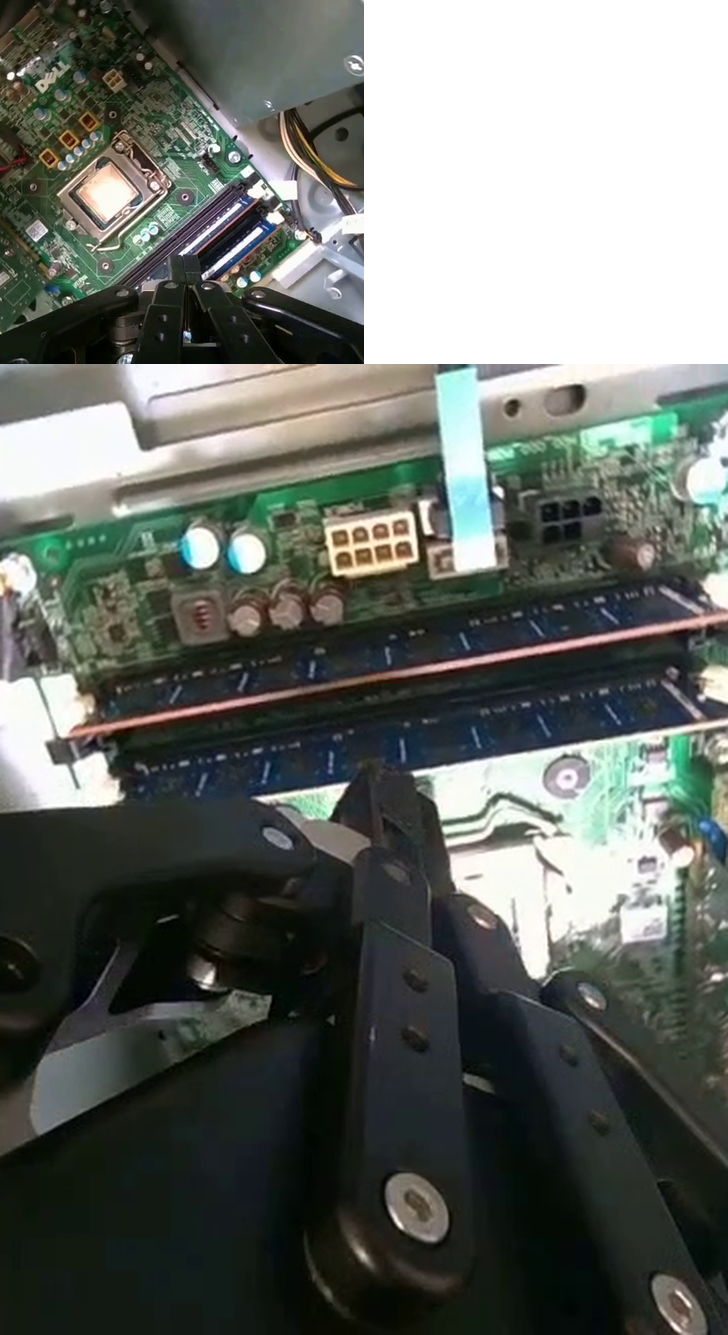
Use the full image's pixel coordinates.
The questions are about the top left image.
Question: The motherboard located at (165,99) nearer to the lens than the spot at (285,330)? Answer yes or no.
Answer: No

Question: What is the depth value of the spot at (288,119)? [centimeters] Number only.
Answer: 19.9

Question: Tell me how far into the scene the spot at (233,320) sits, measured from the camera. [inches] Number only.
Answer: 3.6

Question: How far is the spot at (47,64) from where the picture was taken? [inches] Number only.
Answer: 7.7

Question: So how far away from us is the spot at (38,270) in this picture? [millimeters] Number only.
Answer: 192

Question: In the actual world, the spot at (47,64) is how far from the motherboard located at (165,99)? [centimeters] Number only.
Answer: 8.3

